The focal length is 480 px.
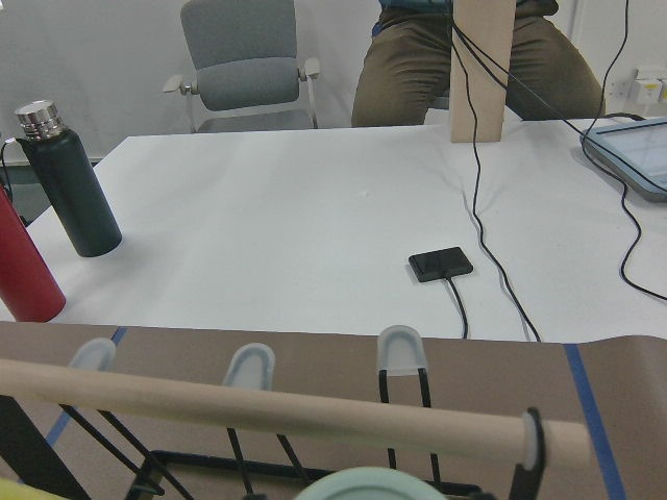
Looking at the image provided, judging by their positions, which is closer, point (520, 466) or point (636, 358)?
point (520, 466)

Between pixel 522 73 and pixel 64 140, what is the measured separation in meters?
0.927

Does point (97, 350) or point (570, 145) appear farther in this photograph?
point (570, 145)

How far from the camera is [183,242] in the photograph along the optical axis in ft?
2.486

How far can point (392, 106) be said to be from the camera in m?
1.090

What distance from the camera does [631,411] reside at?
341 mm

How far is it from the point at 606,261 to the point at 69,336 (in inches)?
24.92

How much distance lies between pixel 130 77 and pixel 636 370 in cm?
244.6

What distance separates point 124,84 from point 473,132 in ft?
6.489

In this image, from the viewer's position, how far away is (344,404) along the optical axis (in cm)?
16.5

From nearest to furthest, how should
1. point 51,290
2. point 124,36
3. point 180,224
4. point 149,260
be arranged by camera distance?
1. point 51,290
2. point 149,260
3. point 180,224
4. point 124,36

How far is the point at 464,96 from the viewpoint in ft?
2.900

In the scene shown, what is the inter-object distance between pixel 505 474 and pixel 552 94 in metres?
0.951

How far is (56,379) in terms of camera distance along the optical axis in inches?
7.29

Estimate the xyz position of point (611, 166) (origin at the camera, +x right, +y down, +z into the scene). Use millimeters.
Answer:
(451, -140, 784)

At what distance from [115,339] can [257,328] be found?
178 mm

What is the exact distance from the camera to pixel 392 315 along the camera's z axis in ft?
1.929

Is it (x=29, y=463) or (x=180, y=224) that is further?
(x=180, y=224)

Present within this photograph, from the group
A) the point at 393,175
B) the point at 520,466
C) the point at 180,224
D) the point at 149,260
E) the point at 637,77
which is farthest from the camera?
the point at 637,77

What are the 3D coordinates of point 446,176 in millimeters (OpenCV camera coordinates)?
(197, -131, 841)

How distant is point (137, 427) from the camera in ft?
1.235

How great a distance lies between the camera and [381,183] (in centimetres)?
84.3

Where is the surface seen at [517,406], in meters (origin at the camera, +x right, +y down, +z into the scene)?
(0.135, 0.113, 0.354)
